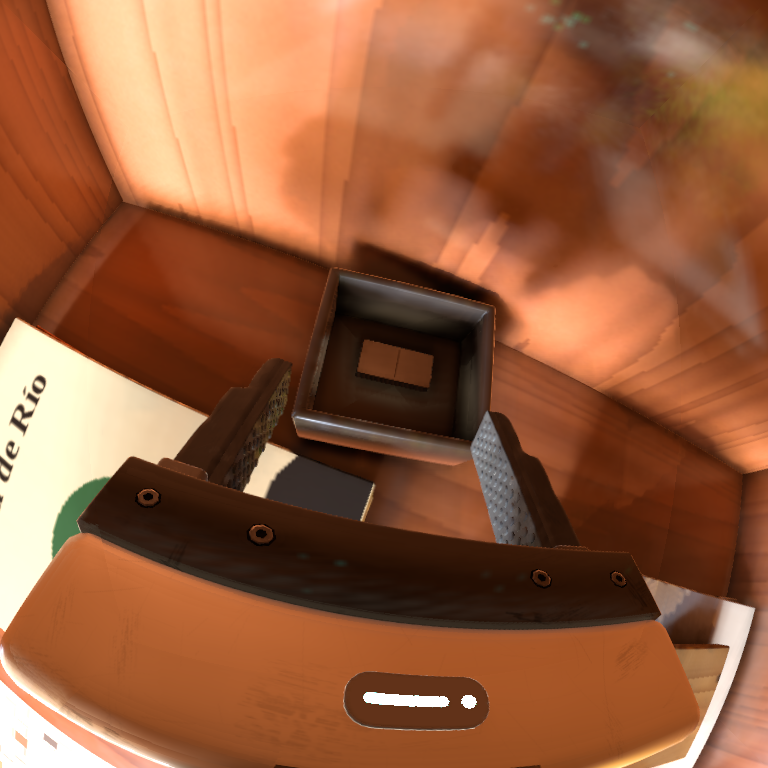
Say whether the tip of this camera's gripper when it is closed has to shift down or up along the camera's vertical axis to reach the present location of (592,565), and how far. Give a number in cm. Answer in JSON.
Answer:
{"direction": "down", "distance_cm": 2.8}

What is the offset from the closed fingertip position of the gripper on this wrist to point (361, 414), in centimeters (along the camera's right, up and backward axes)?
(-1.4, -0.9, -7.5)

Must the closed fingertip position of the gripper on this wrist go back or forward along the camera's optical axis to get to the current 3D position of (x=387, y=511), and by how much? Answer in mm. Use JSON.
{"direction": "forward", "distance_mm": 64}

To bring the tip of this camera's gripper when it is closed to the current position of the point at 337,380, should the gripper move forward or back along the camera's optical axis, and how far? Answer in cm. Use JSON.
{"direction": "forward", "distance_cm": 7.9}

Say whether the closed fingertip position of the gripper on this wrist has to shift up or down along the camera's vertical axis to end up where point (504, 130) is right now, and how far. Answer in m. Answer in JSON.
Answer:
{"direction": "up", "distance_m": 0.114}

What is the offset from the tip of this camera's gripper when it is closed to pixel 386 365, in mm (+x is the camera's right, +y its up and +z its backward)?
(1, 21, -78)

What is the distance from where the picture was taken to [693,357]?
0.618ft

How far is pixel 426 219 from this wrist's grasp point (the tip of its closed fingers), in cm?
10.7

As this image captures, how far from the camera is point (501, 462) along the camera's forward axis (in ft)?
0.41

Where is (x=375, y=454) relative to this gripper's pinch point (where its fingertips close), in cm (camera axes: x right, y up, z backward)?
(-0.6, -3.3, -7.4)

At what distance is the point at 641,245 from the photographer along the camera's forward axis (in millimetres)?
144

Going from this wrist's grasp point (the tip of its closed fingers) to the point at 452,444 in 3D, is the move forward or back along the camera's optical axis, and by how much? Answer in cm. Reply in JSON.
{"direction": "forward", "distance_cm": 3.2}

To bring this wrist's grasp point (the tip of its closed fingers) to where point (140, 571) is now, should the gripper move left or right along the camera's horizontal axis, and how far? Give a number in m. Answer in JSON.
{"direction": "left", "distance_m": 0.035}

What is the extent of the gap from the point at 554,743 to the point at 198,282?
11.45 inches

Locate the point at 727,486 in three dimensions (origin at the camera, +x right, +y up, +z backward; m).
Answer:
(0.357, -0.107, -0.268)

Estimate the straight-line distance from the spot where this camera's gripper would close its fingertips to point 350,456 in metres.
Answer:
0.08

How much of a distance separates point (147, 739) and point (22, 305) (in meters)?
0.32

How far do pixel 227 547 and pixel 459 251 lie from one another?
0.19 metres

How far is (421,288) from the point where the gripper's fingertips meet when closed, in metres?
0.09

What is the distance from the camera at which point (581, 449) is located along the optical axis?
0.825ft
